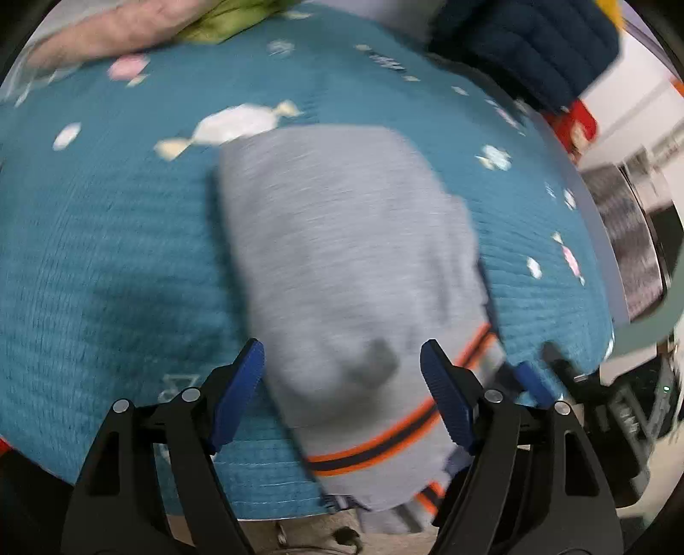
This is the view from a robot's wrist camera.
estimated depth of pixel (x=460, y=128): 408 millimetres.
est. distance pixel (x=493, y=416) to pixel (x=219, y=121): 299 millimetres.
viewer distance to pixel (x=178, y=117): 192 millimetres.
camera-to-pixel (x=219, y=121) distance: 210 millimetres.
shallower of pixel (x=285, y=436) and pixel (x=502, y=427): Pixel (x=502, y=427).
depth order pixel (x=475, y=191) vs pixel (x=493, y=416) - farther: Pixel (x=475, y=191).
distance from pixel (x=178, y=117) to pixel (x=460, y=128): 465 millimetres.
pixel (x=502, y=427) ↔ pixel (x=475, y=191) distance: 362 millimetres.
